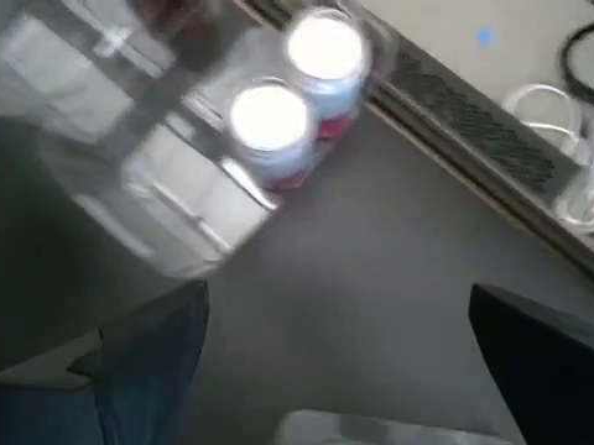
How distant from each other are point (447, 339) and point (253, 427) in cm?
20.6

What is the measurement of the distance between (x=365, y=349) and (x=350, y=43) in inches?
10.73

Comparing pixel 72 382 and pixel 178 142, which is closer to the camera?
pixel 72 382

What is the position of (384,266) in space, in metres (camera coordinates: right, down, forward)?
(0.086, 0.044, 0.396)

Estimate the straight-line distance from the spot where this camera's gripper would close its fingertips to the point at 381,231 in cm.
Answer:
30.0

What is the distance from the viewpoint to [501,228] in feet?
1.314

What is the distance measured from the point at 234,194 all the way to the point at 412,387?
0.257 m

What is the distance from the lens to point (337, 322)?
0.391 metres

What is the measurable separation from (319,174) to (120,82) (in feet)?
0.744

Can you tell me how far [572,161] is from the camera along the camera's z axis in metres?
0.685

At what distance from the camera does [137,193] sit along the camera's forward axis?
40.5cm

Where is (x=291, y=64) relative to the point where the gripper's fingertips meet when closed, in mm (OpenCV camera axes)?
(-17, -135, 186)

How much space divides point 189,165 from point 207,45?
0.128m

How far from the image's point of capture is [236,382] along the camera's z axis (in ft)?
1.263

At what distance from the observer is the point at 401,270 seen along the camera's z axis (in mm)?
396

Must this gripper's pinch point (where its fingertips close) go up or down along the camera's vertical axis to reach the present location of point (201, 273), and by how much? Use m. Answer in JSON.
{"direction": "down", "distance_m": 0.031}

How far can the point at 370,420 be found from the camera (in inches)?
14.96

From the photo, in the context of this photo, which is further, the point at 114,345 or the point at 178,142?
the point at 178,142

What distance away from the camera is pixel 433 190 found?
0.404m

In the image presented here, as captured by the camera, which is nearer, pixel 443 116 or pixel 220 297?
pixel 220 297

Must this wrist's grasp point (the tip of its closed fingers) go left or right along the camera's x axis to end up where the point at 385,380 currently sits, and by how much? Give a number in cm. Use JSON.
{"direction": "right", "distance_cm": 7.3}

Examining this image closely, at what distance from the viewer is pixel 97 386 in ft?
0.191

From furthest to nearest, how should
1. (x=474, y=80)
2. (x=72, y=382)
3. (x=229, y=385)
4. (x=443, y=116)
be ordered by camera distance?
(x=474, y=80) → (x=443, y=116) → (x=229, y=385) → (x=72, y=382)

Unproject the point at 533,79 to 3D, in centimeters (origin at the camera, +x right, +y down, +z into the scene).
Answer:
(77.1, -46.5, 128.5)

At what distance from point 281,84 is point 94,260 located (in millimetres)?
258

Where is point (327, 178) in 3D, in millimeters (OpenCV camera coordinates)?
(31, -44, 406)

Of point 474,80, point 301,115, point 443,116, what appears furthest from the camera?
point 474,80
